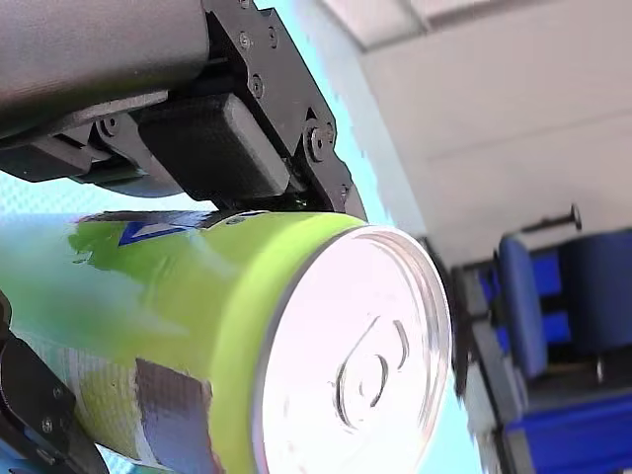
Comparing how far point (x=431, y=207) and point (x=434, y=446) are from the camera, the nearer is point (x=434, y=446).
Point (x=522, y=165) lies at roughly 2.23 m from the camera.
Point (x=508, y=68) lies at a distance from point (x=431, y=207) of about 0.63 m.
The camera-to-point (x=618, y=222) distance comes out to 2.16 m.
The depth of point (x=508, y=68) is 2.11 m.
